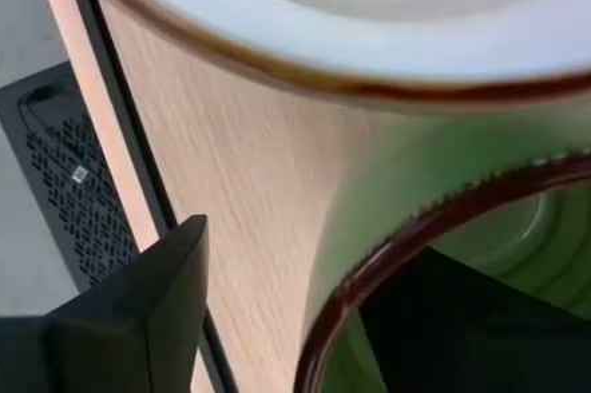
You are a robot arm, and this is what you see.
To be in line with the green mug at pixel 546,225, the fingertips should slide 100 millimeters to the right.
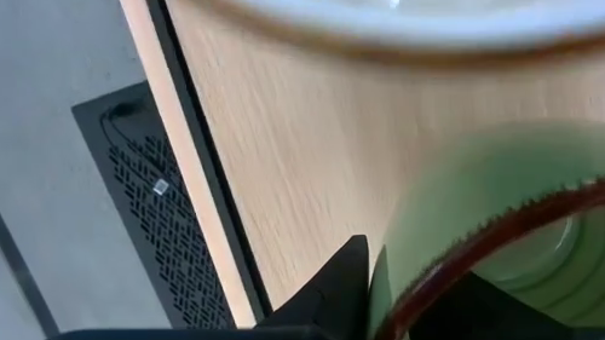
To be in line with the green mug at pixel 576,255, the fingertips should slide 70 millimeters to the right.
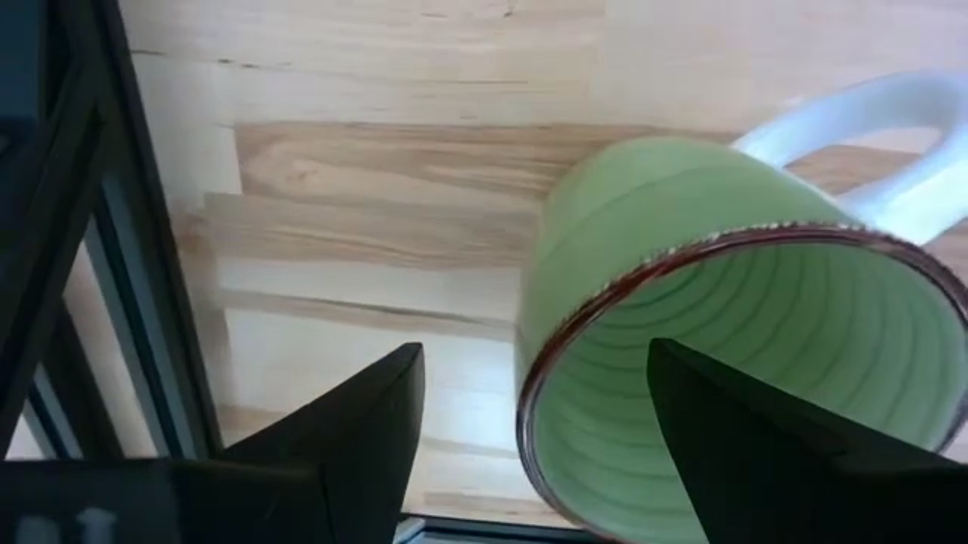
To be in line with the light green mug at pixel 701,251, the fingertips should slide 27 millimeters to the right.
